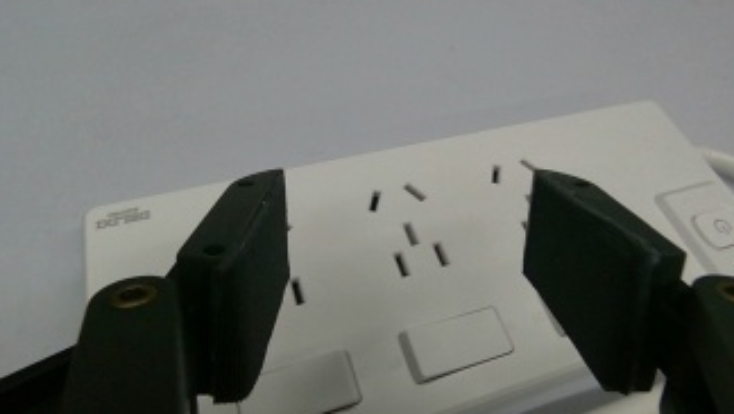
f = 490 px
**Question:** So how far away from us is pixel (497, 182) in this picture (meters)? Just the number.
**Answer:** 0.166

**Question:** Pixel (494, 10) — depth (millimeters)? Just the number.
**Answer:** 258

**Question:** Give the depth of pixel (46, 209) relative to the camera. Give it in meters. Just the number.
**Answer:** 0.174

